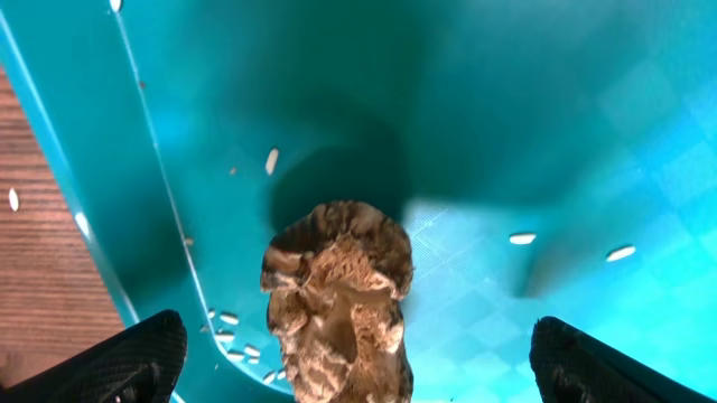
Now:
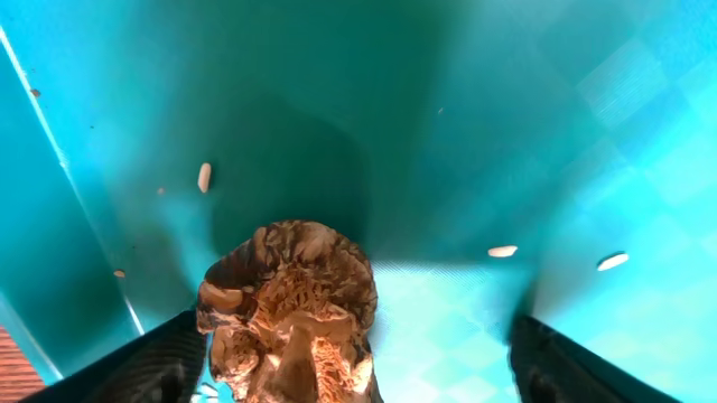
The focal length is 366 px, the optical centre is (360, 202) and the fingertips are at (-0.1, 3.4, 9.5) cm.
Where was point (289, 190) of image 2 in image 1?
[342, 171]
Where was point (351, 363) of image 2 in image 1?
[386, 326]
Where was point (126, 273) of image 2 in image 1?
[194, 240]
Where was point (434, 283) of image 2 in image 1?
[457, 240]
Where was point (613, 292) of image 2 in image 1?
[618, 280]
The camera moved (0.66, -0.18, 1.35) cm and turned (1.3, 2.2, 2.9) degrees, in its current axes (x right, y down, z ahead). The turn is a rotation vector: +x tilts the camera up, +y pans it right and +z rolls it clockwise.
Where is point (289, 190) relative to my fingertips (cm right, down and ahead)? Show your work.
In image 1: (342, 171)
Lens distortion: small
Without the rotation = (342, 171) rotated by (-1.3, -2.2, -2.9) degrees = (327, 181)
Shift in x = 327 - 289 = 38 px
Pixels from centre = 327 - 360 = -33 px
Depth = (focal length * move right - pixels from centre * move ahead) / shift = (366 * 0.66 - (-33) * 1.35) / 38 = (241.56 - (-44.55)) / 38 = 286.11 / 38 = 7.5 cm
Right of the camera = (x - centre x) * depth / focal length = (289 - 360) * 7.5 / 366 = -1.5 cm
Down from the camera = (y - centre y) * depth / focal length = (190 - 202) * 7.5 / 366 = -0.2 cm
Offset = (right, down, depth) - fingertips = (-1.5, -0.2, 7.5) - (-0.1, 3.4, 9.5) = (-1.4, -3.6, -2.0) cm
If I closed now, would that point be between the fingertips? no
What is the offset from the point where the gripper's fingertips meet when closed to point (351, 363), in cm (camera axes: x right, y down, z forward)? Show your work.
In image 1: (386, 326)
Lens distortion: small
Without the rotation = (386, 326) rotated by (-1.3, -2.2, -2.9) degrees = (379, 334)
Shift in y = 334 - 363 = -29 px
Pixels from centre = 334 - 202 = 132 px
Depth = (focal length * move down - pixels from centre * move ahead) / shift = (366 * (-0.18) - 132 * 1.35) / (-29) = (-65.88 - 178.2) / (-29) = -244.08 / (-29) = 8.4 cm
Right of the camera = (x - centre x) * depth / focal length = (351 - 360) * 8.4 / 366 = -0.2 cm
Down from the camera = (y - centre y) * depth / focal length = (363 - 202) * 8.4 / 366 = 3.7 cm
Offset = (right, down, depth) - fingertips = (-0.2, 3.7, 8.4) - (-0.1, 3.4, 9.5) = (-0.1, 0.3, -1.1) cm
If I closed now, would that point be between the fingertips? yes
